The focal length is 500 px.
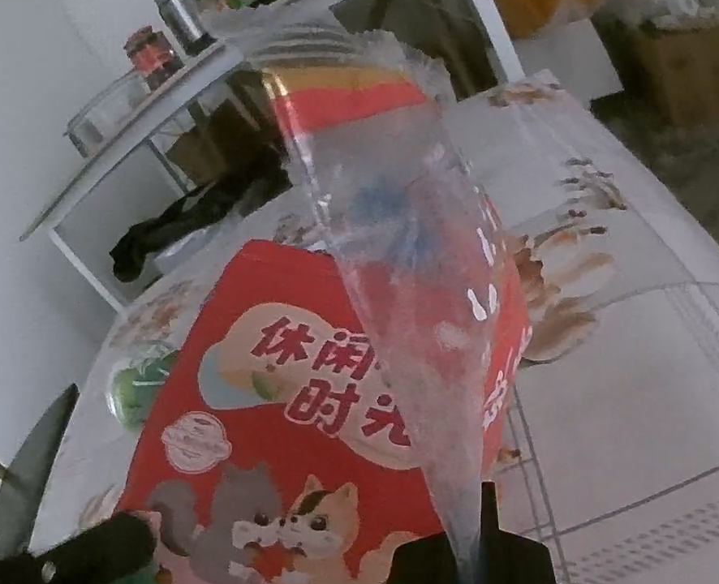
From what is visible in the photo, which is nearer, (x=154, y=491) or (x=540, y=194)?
(x=154, y=491)

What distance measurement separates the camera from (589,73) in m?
1.312

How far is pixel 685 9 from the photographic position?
95.9cm

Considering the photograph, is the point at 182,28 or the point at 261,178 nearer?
the point at 182,28

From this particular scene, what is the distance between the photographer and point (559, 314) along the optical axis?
214 millimetres

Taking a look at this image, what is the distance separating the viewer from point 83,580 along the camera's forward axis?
0.390 feet

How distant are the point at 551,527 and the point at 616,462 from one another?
0.032 m

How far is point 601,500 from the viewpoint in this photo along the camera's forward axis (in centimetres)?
13.9

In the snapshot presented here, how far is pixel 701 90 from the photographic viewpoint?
3.385ft

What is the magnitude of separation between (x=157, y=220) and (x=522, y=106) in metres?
1.066

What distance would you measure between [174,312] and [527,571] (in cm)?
53.3

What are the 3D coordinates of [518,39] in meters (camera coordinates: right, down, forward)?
(0.425, -0.787, 1.336)

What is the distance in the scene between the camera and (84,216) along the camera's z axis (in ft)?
5.484

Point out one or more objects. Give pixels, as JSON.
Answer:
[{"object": "clear bag", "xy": [411, 302]}]

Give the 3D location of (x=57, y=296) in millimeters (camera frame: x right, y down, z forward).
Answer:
(-1064, -36, 1522)

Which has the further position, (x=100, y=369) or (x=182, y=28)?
(x=182, y=28)

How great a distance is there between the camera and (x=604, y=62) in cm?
128.1

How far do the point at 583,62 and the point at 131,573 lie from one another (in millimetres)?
1583
